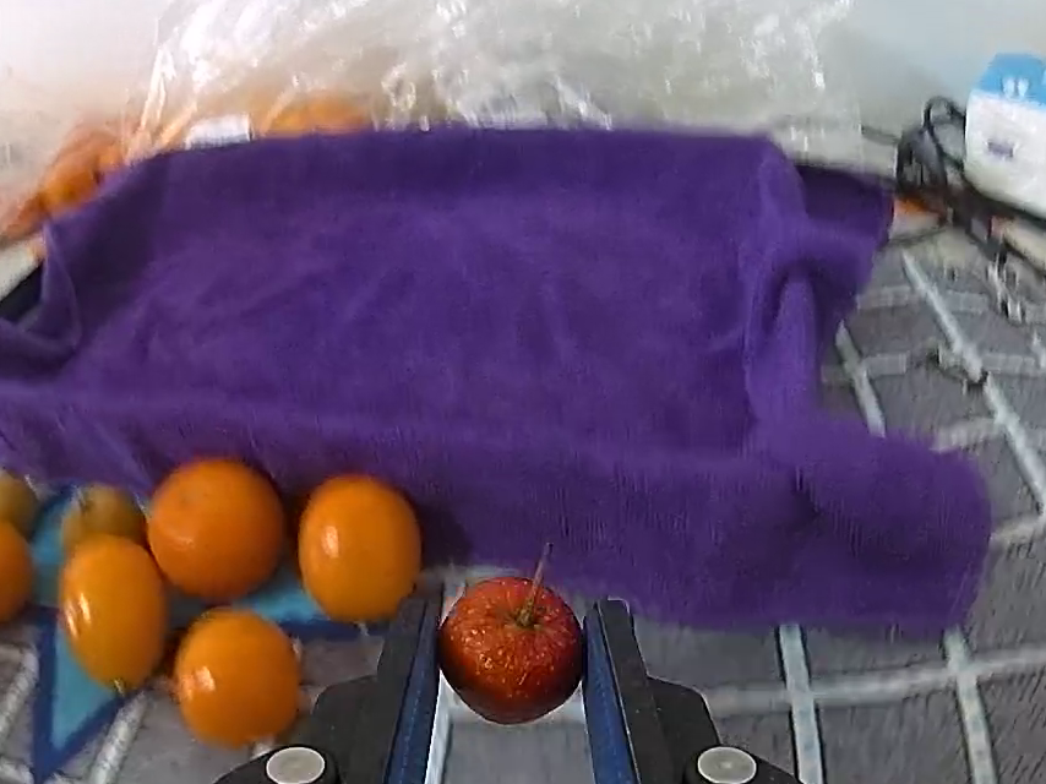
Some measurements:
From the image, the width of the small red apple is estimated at 2.2 cm.
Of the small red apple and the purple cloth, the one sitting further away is the purple cloth.
